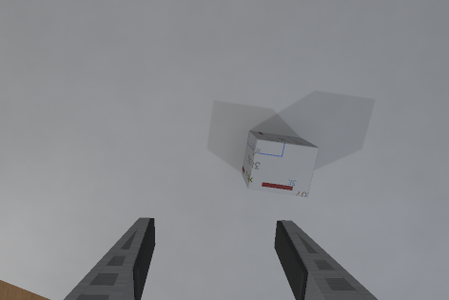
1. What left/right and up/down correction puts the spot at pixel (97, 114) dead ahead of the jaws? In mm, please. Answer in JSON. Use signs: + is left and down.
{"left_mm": 158, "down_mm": -8}
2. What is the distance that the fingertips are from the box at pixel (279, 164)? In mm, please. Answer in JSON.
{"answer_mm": 231}
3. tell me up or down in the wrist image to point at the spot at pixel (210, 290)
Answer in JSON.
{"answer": "down"}
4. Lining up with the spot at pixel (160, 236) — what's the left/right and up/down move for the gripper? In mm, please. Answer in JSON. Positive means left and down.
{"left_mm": 72, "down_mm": 187}
